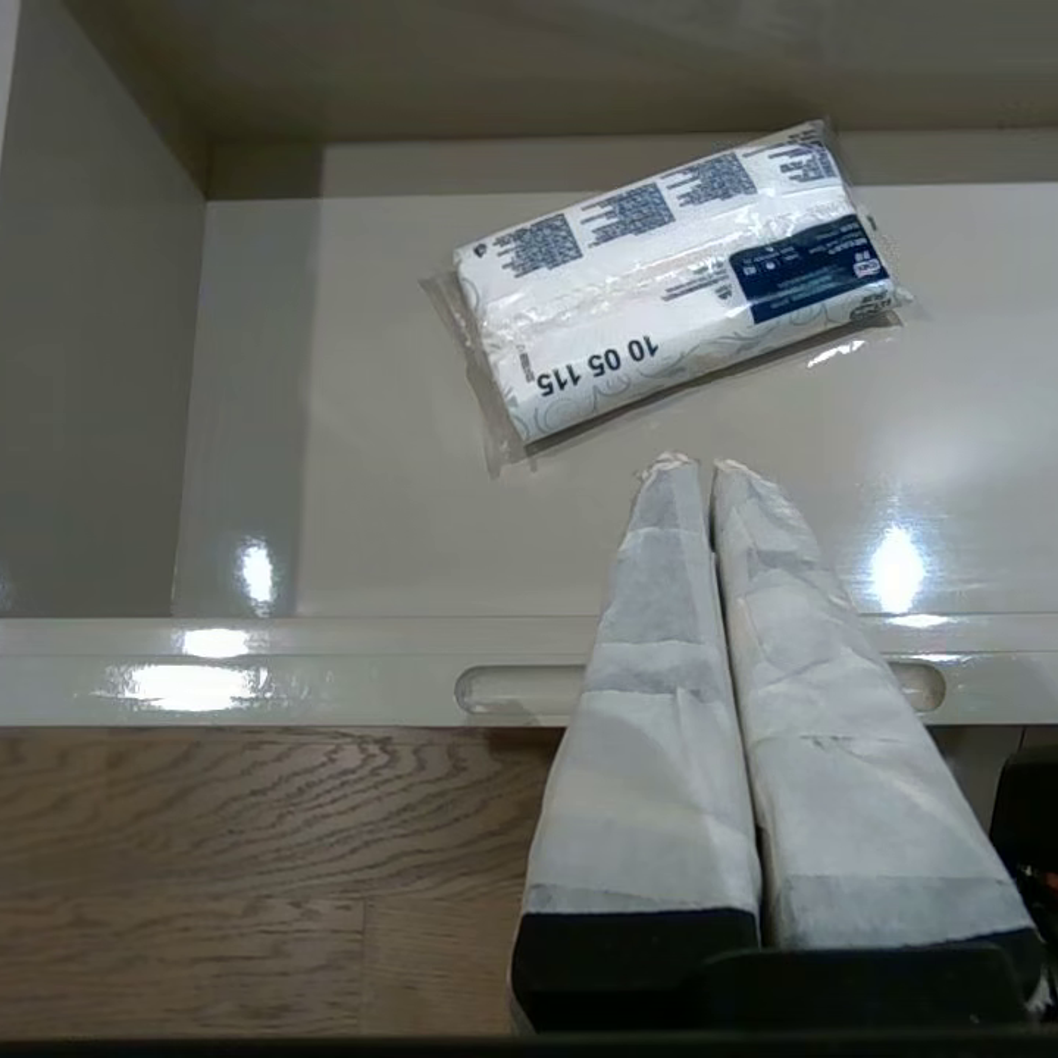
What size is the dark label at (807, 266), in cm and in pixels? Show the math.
True span ≈ 6.6 cm
Opposite edges: (742, 290), (872, 244)
Apparent span = √((872 - 742)² + (290 - 244)²) = 138 px
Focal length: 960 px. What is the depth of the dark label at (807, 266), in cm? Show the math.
Depth = focal length × true span / apparent span = 960 × 6.6 / 138 = 45.9 cm
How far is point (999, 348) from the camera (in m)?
0.468
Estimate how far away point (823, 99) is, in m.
0.465
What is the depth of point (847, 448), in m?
0.460
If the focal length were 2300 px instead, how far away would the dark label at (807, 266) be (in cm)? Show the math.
Depth = focal length × true span / apparent span = 2300 × 6.6 / 138 = 110.0 cm
